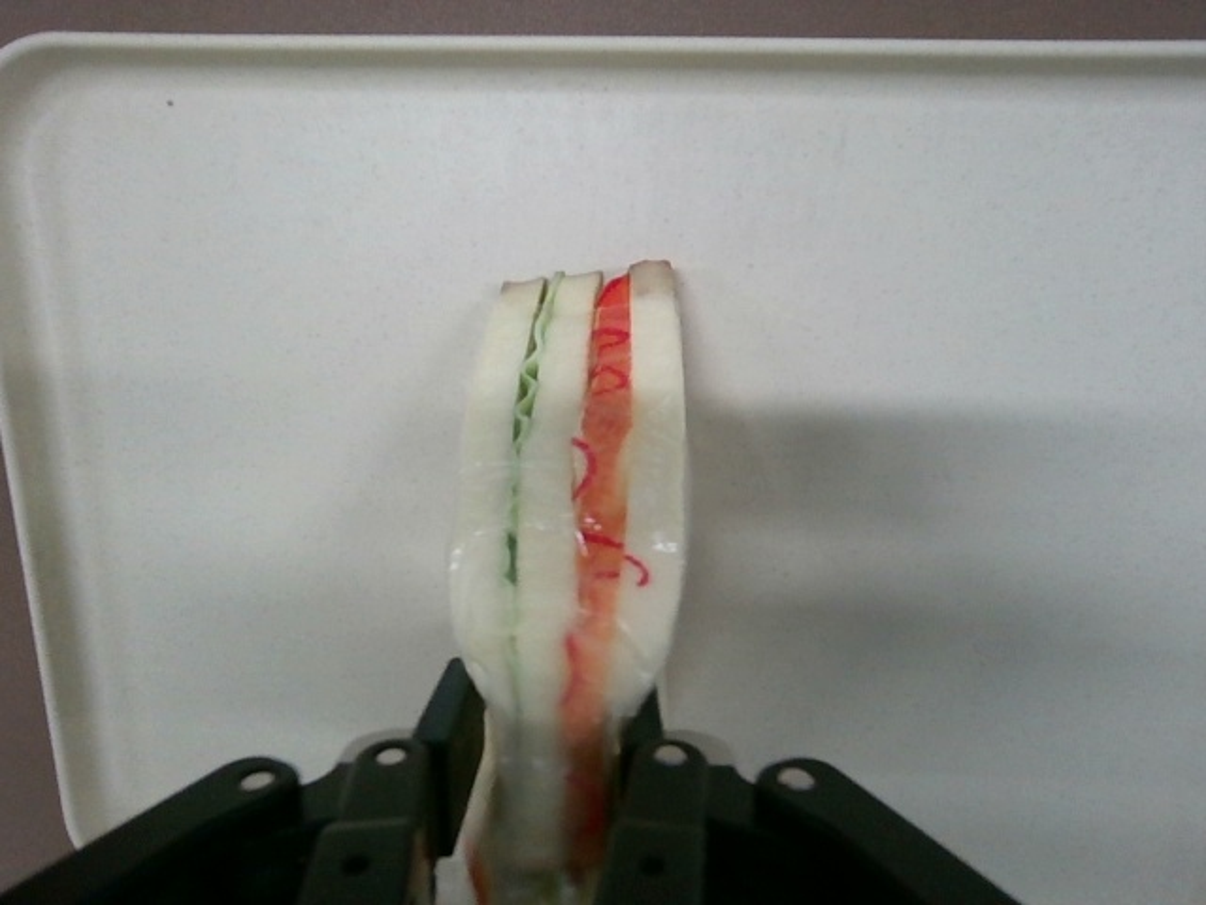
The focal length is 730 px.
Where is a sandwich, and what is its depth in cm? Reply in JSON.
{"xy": [571, 564], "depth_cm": 13.6}
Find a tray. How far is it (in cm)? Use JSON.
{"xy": [227, 378], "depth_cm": 21.2}
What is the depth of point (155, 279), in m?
0.207
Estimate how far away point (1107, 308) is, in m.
0.188
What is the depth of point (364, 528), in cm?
21.9
